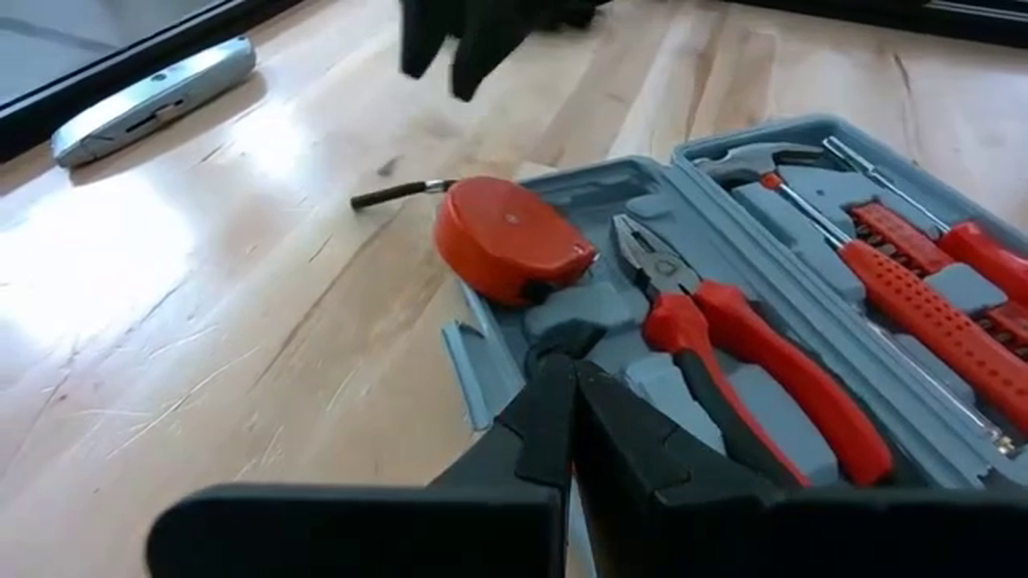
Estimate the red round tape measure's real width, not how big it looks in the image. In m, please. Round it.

0.06

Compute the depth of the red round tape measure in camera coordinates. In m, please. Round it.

0.21

